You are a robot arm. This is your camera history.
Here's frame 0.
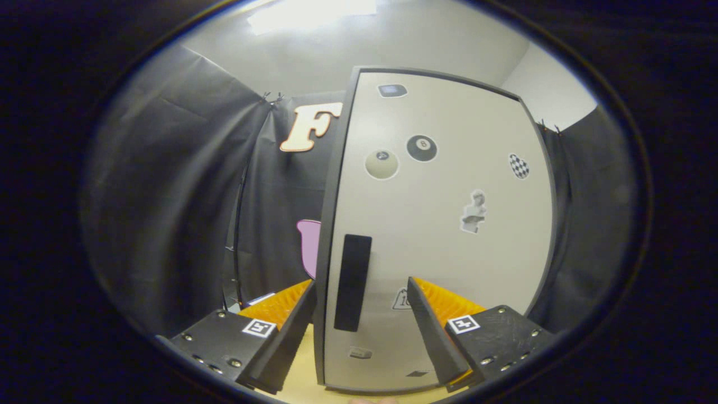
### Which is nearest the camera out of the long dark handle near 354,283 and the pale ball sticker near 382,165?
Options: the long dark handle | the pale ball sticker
the long dark handle

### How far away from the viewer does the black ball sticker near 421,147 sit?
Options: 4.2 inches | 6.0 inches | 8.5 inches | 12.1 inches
8.5 inches

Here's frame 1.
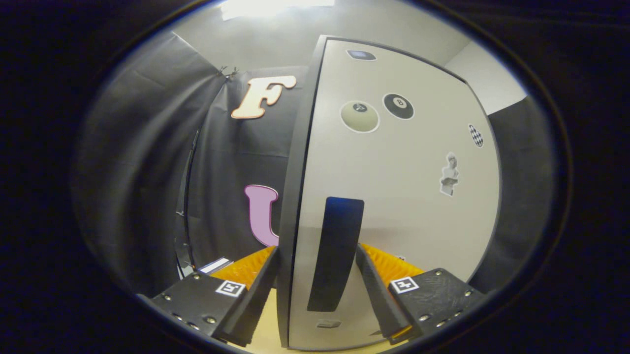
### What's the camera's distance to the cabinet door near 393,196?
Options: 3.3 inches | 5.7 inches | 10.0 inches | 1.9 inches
5.7 inches

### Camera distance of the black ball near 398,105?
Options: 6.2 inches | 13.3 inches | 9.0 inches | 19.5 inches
6.2 inches

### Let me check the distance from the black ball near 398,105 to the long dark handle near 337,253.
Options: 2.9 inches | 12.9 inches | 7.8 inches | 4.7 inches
7.8 inches

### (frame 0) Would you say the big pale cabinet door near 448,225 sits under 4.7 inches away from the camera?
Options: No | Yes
No

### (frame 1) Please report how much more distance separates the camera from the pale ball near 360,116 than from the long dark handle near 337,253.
0.8 inches

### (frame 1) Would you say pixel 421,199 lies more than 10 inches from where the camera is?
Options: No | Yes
No

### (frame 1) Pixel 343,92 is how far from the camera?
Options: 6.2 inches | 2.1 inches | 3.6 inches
6.2 inches

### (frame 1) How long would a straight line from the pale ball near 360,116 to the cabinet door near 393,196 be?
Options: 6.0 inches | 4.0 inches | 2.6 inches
4.0 inches

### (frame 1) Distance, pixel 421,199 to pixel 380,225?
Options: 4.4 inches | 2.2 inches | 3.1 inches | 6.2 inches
2.2 inches

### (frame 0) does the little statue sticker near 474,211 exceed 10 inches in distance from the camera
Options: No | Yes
No

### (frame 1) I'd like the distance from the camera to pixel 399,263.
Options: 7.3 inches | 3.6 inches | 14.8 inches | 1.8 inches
3.6 inches

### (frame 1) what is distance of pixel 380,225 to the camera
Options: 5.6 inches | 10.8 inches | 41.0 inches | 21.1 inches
5.6 inches

